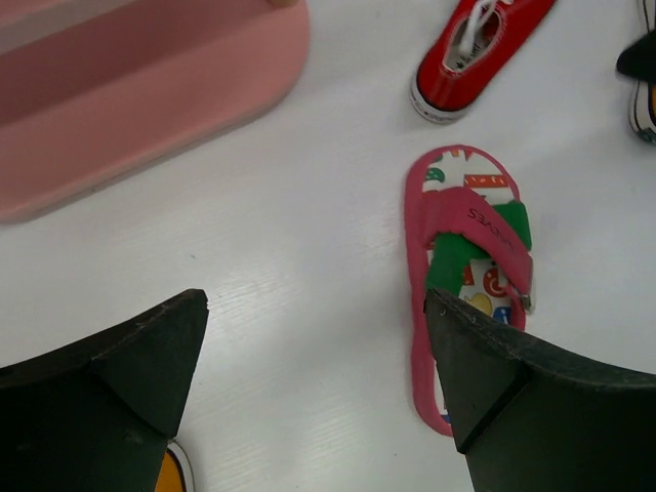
Cropping in from just one edge, from which edge, bottom or top, would the red sneaker survive longer than the flip-flop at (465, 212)?
[1] top
[2] bottom

2

Suppose a robot must pull the flip-flop, not push it, so it ends up further off-centre in the image. Which side of the flip-flop should the gripper hold, left or right?
[1] left
[2] right

2

To keep the flip-flop in view, which half of the photo should you cover, the right or left?
[1] left
[2] right

1

